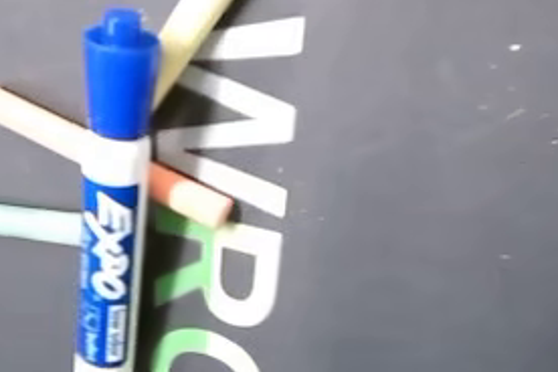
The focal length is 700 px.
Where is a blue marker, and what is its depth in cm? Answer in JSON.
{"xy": [124, 49], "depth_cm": 15.6}
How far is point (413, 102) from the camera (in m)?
0.163
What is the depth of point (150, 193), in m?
0.193
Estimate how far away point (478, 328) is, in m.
0.178
